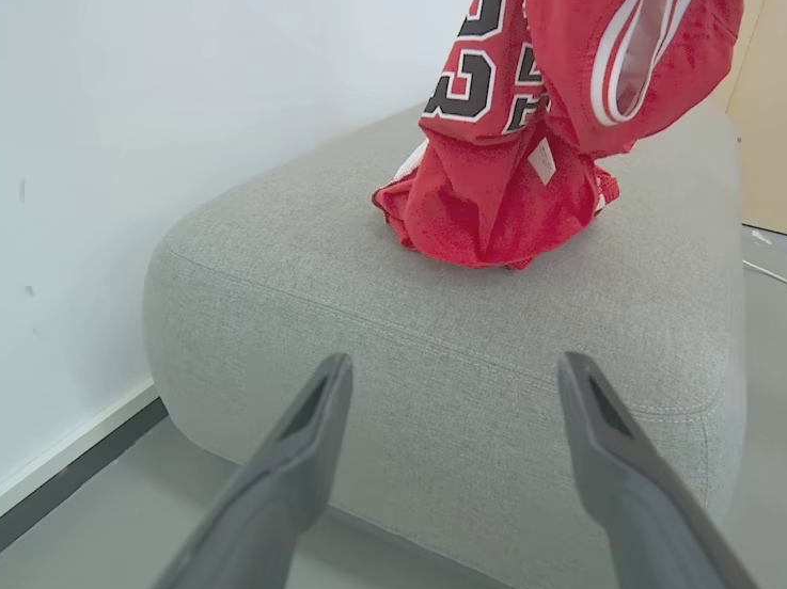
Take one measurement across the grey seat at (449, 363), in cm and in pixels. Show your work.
Physical size ~ 54.0 cm
Endpoints: (153, 370), (743, 357)
Size in the image = sqrt((743 - 153)**2 + (370 - 357)**2) = 590 px
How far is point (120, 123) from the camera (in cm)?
51.9
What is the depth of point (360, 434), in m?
0.428
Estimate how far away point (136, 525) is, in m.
0.578
